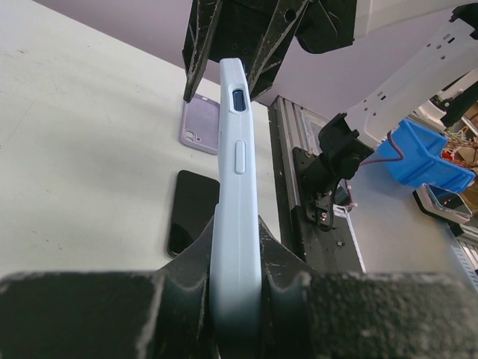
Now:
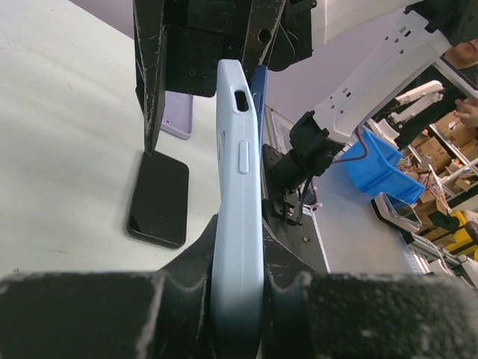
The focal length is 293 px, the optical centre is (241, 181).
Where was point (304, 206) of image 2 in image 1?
[337, 207]
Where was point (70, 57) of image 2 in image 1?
[107, 91]
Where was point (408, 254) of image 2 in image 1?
[457, 247]
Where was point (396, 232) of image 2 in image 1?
[443, 224]
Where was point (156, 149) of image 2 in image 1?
[189, 169]
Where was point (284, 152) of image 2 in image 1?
[316, 153]
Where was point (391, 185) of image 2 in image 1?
[435, 174]
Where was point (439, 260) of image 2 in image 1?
out of view
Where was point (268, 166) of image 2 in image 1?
[299, 170]
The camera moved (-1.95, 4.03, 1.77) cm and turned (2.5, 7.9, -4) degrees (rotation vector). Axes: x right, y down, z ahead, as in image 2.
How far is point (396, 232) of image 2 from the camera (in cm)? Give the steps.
Same point in image 1: (443, 224)
Lens distortion: small
Corrected for the turn = (443, 224) rotated by (-2.5, -7.9, 4) degrees = (386, 245)
Parallax in y = 245 − 232 = 13 px
Pixels from centre = 245 − 181 = 64 px
Depth = (focal length × move down − pixels from centre × move ahead) / parallax = (293 × 4.03 − 64 × 1.77) / 13 = (1180.79 − 113.28) / 13 = 1067.51 / 13 = 82.1 cm
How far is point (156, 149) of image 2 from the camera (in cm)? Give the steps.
Same point in image 1: (189, 169)
Lens distortion: small
Corrected for the turn = (189, 169) rotated by (-2.5, -7.9, 4) degrees = (147, 176)
Parallax in y = 176 − 149 = 27 px
Pixels from centre = 176 − 181 = -5 px
Depth = (focal length × move down − pixels from centre × move ahead) / parallax = (293 × 4.03 − (-5) × 1.77) / 27 = (1180.79 − (-8.85)) / 27 = 1189.64 / 27 = 44.1 cm
